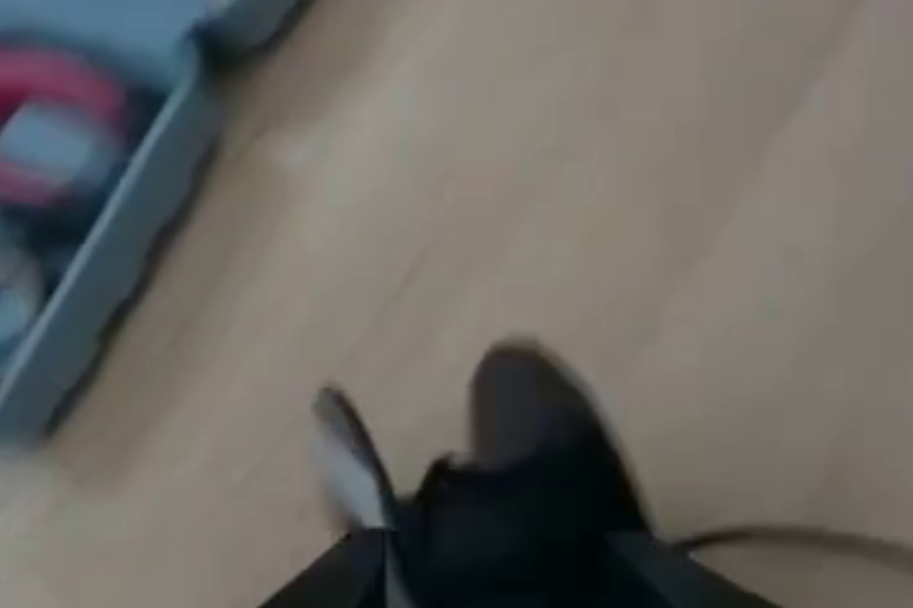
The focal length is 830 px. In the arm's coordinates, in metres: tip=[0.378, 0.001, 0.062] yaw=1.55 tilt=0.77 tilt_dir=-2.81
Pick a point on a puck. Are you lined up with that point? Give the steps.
Puck: at (547, 457)
Spot straight below the gripper: (524, 593)
Error right in the picture ≈ 0.005 m
Error up in the picture ≈ 0.021 m
Picture right, in the arm's axes = (cos(yaw), sin(yaw)) = (cos(1.55), sin(1.55)) = (0.021, 1.000)
Picture up, in the arm's axes = (-sin(yaw), cos(yaw)) = (-1.000, 0.021)
Move = error right × picture right + error up × picture up = 0.005 × (0.021, 1.000) + 0.021 × (-1.000, 0.021) = (-0.021, 0.005) m
New position = tip + move = (0.378, 0.001) + (-0.021, 0.005) = (0.357, 0.006) m
Distance to move = √((-0.021)² + 0.005²) = 0.022 m
Lined up (within 0.02 m)? 0.022 ≥ 0.02, so no
